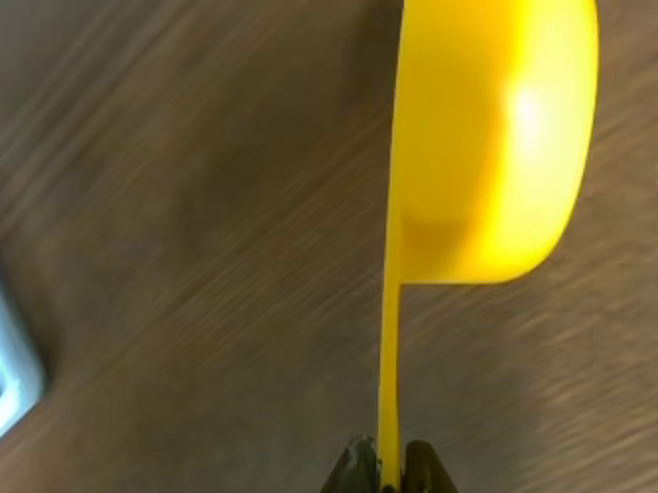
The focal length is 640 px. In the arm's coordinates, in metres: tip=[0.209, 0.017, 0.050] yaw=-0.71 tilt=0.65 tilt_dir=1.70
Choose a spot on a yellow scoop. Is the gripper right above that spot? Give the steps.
Yellow scoop: pixel (497, 32)
Where the gripper would land: (527, 384)
Error right in the picture ≈ 0.009 m, after correcting for the viewing angle (in raw pixels, the point is left of the landing spot)
Error up in the picture ≈ 0.068 m
Picture right, in the arm's axes = (cos(yaw), sin(yaw)) = (cos(-0.71), sin(-0.71)) = (0.758, -0.652)
Picture up, in the arm's axes = (-sin(yaw), cos(yaw)) = (0.652, 0.758)
Move = error right · picture right + error up · picture up = 0.009 · (0.758, -0.652) + 0.068 · (0.652, 0.758) = (0.051, 0.046) m
Target = tip + move = (0.209, 0.017) + (0.051, 0.046) = (0.260, 0.063) m
Length of the move = √(0.051² + 0.046²) = 0.069 m
Lined up (within 0.02 m)? 0.069 ≥ 0.02, so no
